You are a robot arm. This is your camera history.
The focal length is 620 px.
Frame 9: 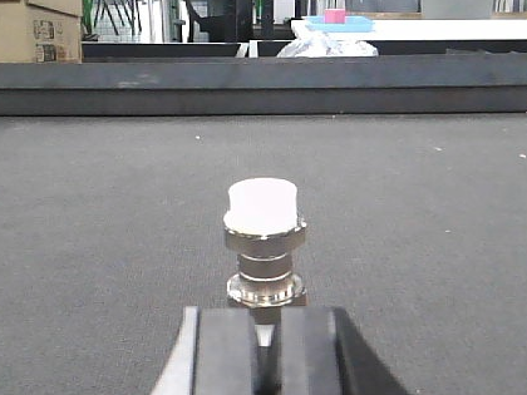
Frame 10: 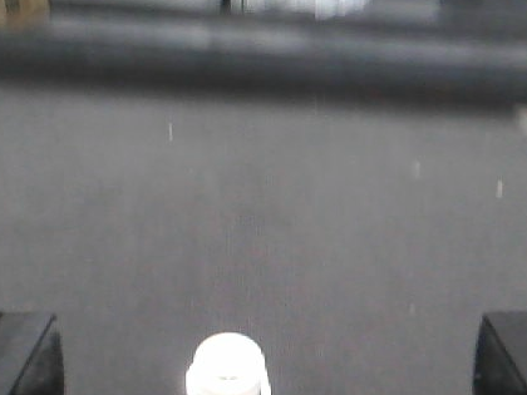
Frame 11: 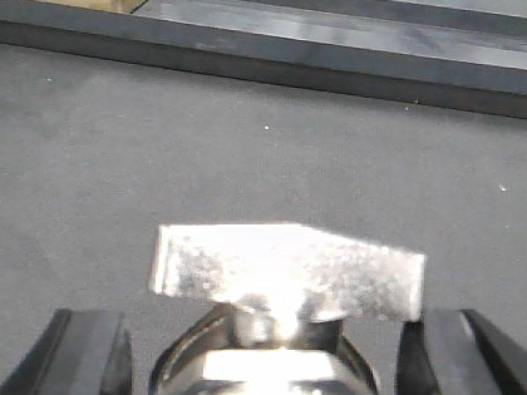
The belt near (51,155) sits seventy-five centimetres from the camera.
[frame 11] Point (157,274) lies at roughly ten centimetres from the camera.
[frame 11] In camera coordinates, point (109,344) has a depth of ten centimetres.
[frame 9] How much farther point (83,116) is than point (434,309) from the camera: fifty centimetres.
